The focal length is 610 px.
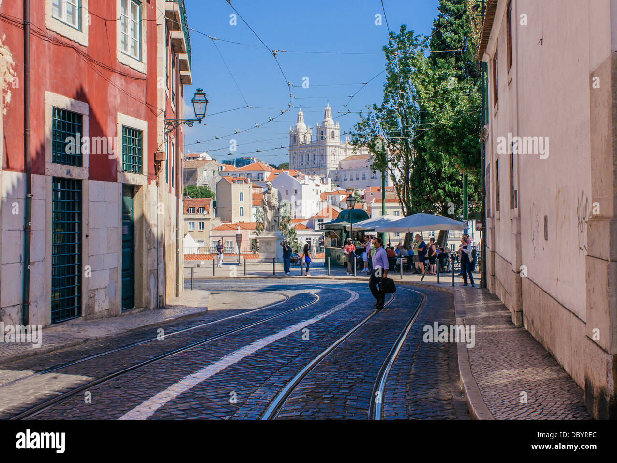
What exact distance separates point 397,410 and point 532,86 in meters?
5.87

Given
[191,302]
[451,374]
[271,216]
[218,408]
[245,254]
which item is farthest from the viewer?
[245,254]

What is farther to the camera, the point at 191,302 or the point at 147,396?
the point at 191,302

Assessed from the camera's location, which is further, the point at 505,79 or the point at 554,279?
the point at 505,79

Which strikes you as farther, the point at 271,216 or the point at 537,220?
the point at 271,216

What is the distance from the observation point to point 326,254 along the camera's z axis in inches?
1361

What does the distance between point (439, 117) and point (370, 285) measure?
54.8ft

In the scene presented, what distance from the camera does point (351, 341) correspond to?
9.91m

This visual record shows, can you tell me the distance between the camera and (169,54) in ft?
58.4

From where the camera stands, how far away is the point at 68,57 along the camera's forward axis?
37.5 ft

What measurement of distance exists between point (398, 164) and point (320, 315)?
2599cm

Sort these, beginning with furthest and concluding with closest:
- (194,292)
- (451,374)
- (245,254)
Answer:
1. (245,254)
2. (194,292)
3. (451,374)

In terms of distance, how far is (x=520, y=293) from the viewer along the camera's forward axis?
34.5ft

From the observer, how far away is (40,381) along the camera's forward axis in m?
7.09

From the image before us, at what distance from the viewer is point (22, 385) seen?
6879 mm

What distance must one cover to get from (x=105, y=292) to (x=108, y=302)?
10.4 inches

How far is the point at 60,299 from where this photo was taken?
11.5 m

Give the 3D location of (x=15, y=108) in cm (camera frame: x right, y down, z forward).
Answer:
(-479, -201, 998)

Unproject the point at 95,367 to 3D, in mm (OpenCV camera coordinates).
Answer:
(-2744, 1756, 7869)

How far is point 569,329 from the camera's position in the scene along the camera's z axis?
21.6 ft

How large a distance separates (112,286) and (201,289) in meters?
9.36

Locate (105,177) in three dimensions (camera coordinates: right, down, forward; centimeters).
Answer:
(-421, -113, 1263)

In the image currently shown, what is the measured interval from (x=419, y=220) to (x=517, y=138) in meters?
14.9
